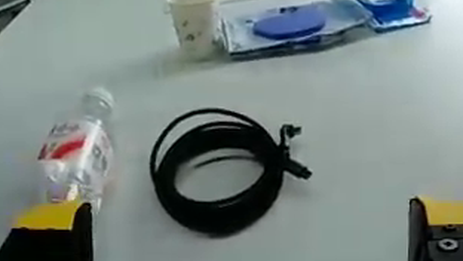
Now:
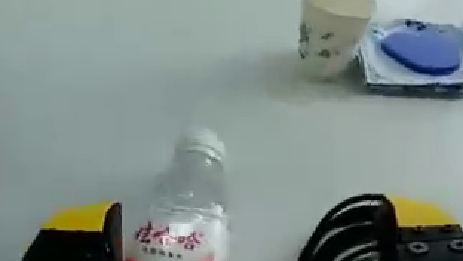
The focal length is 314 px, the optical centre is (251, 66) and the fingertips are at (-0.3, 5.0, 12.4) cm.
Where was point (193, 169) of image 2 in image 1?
[89, 106]
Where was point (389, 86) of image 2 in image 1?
[248, 52]
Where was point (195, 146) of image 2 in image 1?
[92, 93]
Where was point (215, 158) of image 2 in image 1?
[106, 103]
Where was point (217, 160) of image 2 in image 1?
[108, 105]
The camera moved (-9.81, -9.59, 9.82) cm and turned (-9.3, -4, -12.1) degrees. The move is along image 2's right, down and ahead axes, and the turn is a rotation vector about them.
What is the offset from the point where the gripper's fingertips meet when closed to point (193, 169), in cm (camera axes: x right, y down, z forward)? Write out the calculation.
In image 1: (89, 106)
Lens distortion: large, but it mostly cancels out here
With the camera's turn undone = (89, 106) rotated by (9.3, 4, 12.1) degrees = (116, 23)
Disparity in y = 23 - 169 = -146 px
Pixels from centre = 23 - 66 = -43 px
Depth = (focal length * move down - pixels from centre * move ahead) / disparity = (314 * (-9.59) - (-43) * 9.82) / (-146) = (-3011.26 - (-422.26)) / (-146) = -2589 / (-146) = 17.7 cm
Right of the camera: about -3.4 cm
Down from the camera: about 6.1 cm
From the fingertips = (right, down, depth) - fingertips = (-3.4, 6.1, 17.7) - (-0.3, 5.0, 12.4) = (-3.1, 1.1, 5.3) cm
Would the fingertips close on that exact spot? no
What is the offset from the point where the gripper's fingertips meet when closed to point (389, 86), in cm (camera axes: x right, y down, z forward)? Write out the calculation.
In image 1: (248, 52)
Lens distortion: too large to triangulate
Depth by eye: about 28.4 cm
Right of the camera: about 13.5 cm
Down from the camera: about 1.9 cm
From the fingertips = (right, down, depth) - fingertips = (13.5, 1.9, 28.4) - (-0.3, 5.0, 12.4) = (13.8, -3.1, 16.0) cm
Would the fingertips close on that exact spot? no
